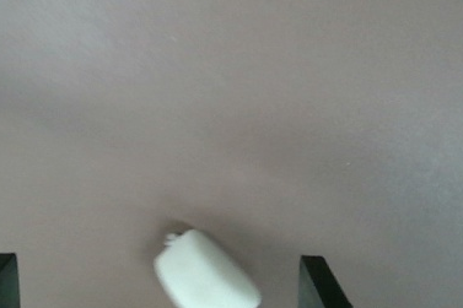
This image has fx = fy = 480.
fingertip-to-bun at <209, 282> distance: 0.12m
